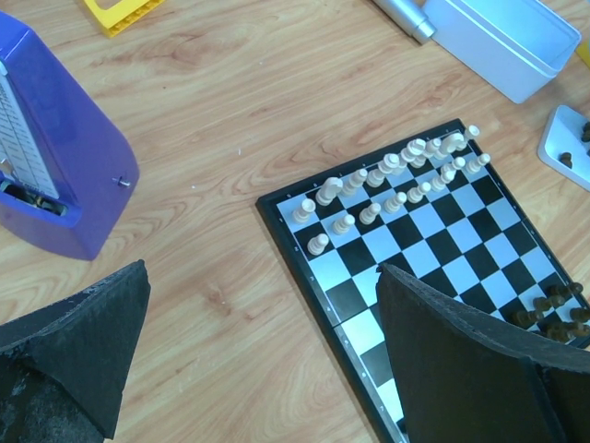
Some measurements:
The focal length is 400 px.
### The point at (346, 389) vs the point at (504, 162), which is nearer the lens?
the point at (346, 389)

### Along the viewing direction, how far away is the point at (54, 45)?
410mm

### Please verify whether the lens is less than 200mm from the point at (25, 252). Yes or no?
no

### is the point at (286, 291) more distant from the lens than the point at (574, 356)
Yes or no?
yes

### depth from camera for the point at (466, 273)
424mm

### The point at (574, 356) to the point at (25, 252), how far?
385mm

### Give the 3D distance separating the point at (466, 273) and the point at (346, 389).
174mm

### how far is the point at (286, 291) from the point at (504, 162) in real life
333mm

